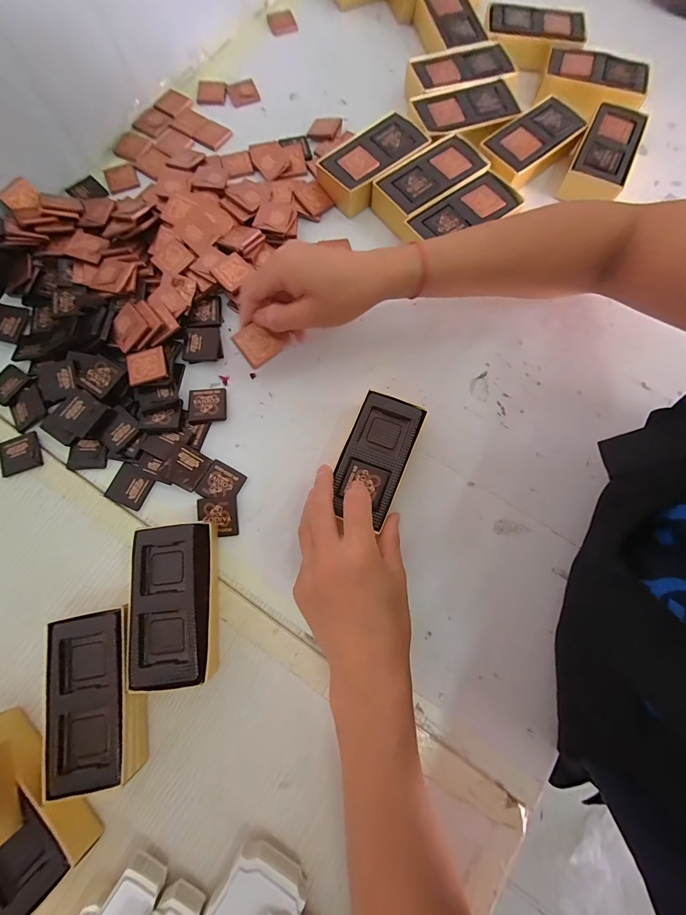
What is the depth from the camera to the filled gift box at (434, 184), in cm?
37.3
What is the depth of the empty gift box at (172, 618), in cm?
27.5
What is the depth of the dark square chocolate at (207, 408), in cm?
33.2
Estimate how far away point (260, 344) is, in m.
0.315
